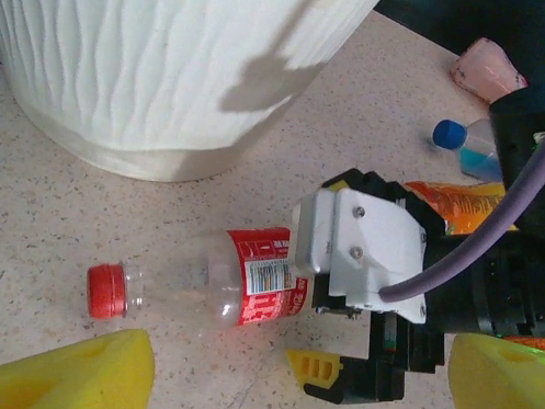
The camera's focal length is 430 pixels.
I'd like the distance from the camera to the red-labelled bottle at (201, 292). Round it. -> 26cm
Say the depth of the spot at pixel (355, 218). Round it. -> 19cm
Estimate depth: the spot at pixel (335, 149). Round it. -> 42cm
Check the photo: how much farther is the spot at pixel (260, 216) than the spot at pixel (543, 194)? Round it. -> 18cm
